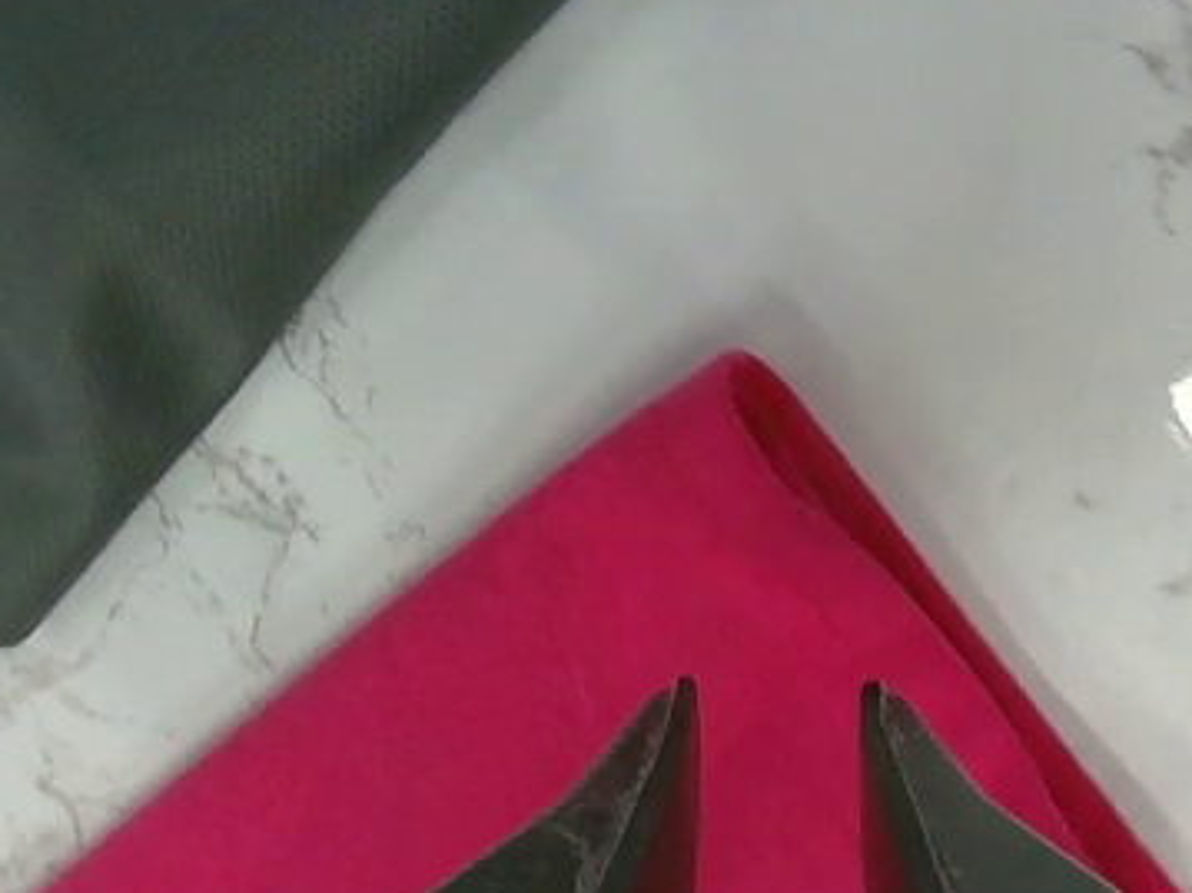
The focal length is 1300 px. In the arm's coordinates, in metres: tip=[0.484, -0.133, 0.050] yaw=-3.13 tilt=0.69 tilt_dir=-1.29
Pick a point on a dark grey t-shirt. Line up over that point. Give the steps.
Dark grey t-shirt: at (134, 74)
Going straight down, the gripper lands at: (833, 635)
Error right in the image ≈ -0.087 m
Error up in the image ≈ 0.076 m
Image right, in the arm's axes = (cos(yaw), sin(yaw)) = (cos(-3.13), sin(-3.13)) = (-1.000, -0.012)
Image up, in the arm's axes = (-sin(yaw), cos(yaw)) = (0.012, -1.000)
Move = error right × image right + error up × image up = -0.087 × (-1.000, -0.012) + 0.076 × (0.012, -1.000) = (0.088, -0.075) m
Target = tip + move = (0.484, -0.133) + (0.088, -0.075) = (0.572, -0.208) m
Distance to move = √(0.088² + (-0.075)²) = 0.116 m
Already lined up (within 0.02 m)? 0.116 ≥ 0.02, so no
